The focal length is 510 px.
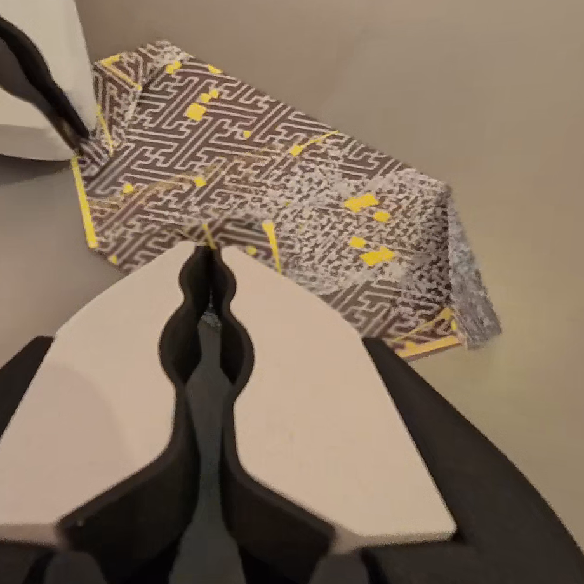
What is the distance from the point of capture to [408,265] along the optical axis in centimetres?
16.0

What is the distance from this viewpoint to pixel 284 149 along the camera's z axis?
0.161 meters

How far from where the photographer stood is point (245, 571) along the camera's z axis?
138 millimetres

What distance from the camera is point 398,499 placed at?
7.0cm

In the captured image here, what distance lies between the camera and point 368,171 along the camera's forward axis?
0.538ft

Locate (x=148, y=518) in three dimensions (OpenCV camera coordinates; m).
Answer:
(-0.020, 0.030, 0.066)

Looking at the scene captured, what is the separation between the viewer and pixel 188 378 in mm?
145

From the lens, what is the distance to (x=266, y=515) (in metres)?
0.069

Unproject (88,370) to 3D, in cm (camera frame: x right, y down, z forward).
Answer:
(-3.5, 1.3, 8.1)

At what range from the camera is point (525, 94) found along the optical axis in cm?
17.5

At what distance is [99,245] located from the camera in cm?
14.9
